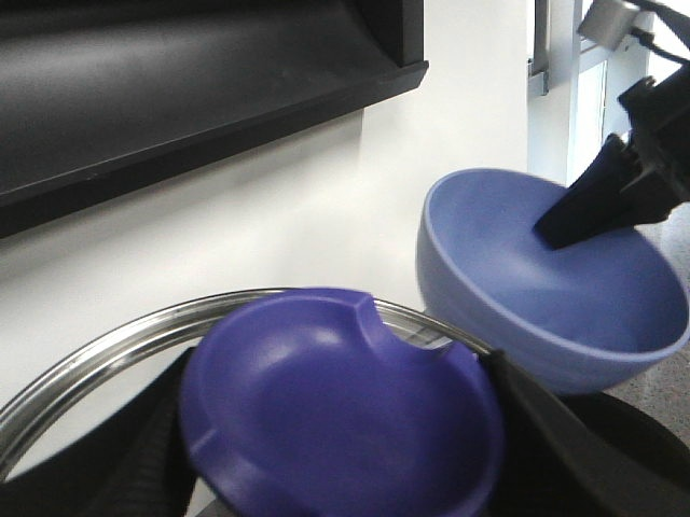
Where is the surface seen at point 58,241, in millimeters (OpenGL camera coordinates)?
(-175, -3, -327)

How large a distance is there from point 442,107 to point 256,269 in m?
0.32

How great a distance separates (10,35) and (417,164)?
428 millimetres

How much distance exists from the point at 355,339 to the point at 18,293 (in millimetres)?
286

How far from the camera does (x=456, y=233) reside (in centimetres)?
33.7

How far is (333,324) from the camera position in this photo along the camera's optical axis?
4.15 inches

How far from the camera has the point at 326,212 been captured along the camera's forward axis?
0.51 meters

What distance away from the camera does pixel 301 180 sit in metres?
0.48

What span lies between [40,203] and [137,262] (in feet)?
0.39

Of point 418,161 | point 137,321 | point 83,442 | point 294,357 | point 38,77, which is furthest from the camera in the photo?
point 418,161

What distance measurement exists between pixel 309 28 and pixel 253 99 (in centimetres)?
9.6

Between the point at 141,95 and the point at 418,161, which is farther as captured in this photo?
the point at 418,161

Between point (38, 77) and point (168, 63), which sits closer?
point (38, 77)

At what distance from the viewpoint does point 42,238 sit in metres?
0.32

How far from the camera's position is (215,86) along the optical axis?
33.8cm

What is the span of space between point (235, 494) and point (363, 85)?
1.238ft

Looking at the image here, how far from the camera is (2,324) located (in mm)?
310

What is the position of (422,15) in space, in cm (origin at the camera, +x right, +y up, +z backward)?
(6.4, 18.7, -45.0)

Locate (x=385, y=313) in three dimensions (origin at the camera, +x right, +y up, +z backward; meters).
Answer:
(0.015, -0.028, -0.194)

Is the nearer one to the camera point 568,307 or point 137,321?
point 137,321

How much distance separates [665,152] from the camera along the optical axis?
0.29 m

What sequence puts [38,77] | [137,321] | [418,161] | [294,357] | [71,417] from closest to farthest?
[294,357] < [137,321] < [38,77] < [71,417] < [418,161]

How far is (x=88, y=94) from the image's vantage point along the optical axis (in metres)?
0.29
